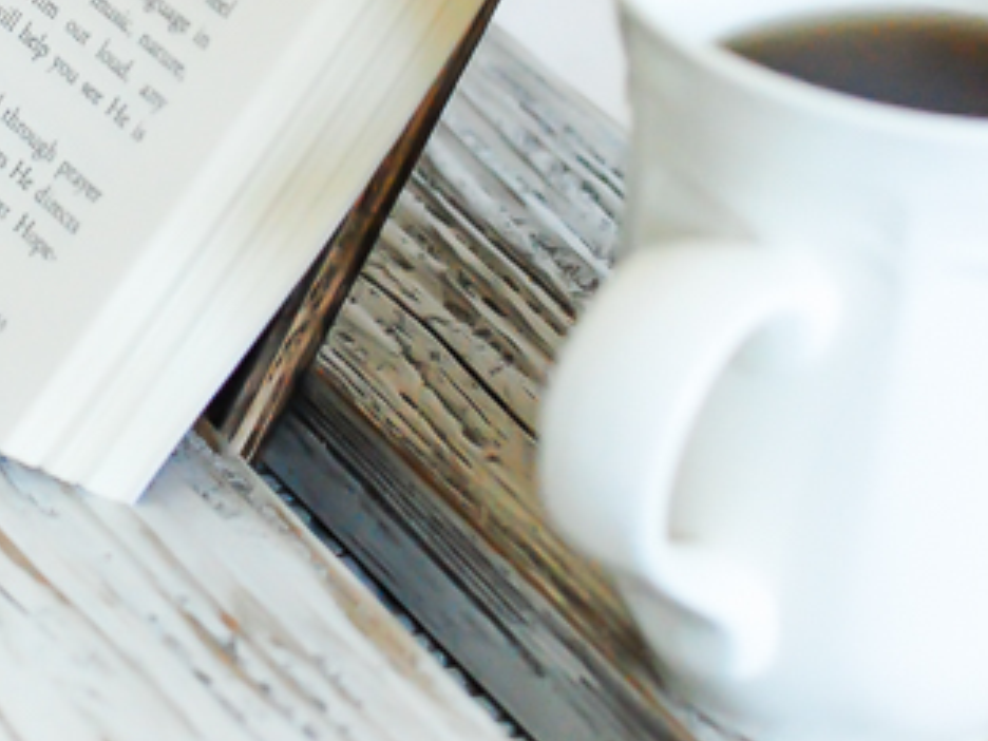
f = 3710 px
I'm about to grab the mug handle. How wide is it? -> Around 3cm, I'd say.
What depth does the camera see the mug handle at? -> Approximately 46cm.
